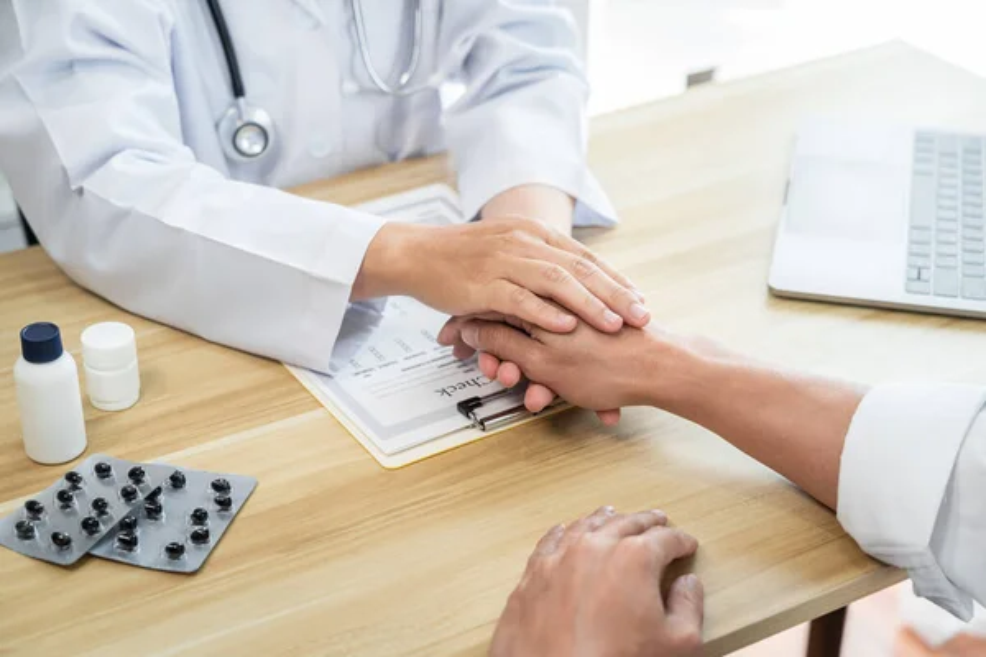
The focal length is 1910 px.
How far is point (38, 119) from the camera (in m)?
1.330
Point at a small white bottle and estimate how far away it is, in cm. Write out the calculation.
Pixel: (48, 396)
Endpoints: (38, 322), (58, 462)
Span in the image = sqrt((58 - 38)**2 + (462 - 322)**2) = 141 px
Physical span ~ 8.6 cm
Depth = focal length * physical span / span in the image = 1910 * 8.6 / 141 = 116.5 cm
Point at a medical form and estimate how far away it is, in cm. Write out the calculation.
Pixel: (405, 360)
Endpoints: (401, 459), (408, 192)
Span in the image = sqrt((408 - 401)**2 + (459 - 192)**2) = 267 px
Physical span ~ 17.9 cm
Depth = focal length * physical span / span in the image = 1910 * 17.9 / 267 = 128.0 cm
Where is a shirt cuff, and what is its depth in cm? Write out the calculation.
Pixel: (336, 288)
Endpoints: (308, 368), (362, 212)
Span in the image = sqrt((362 - 308)**2 + (368 - 212)**2) = 165 px
Physical span ~ 11.2 cm
Depth = focal length * physical span / span in the image = 1910 * 11.2 / 165 = 129.6 cm
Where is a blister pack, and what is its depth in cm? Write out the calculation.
Pixel: (178, 521)
Endpoints: (102, 557), (253, 478)
Span in the image = sqrt((253 - 102)**2 + (557 - 478)**2) = 170 px
Physical span ~ 10.2 cm
Depth = focal length * physical span / span in the image = 1910 * 10.2 / 170 = 114.6 cm
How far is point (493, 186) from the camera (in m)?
1.434
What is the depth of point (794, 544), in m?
1.145
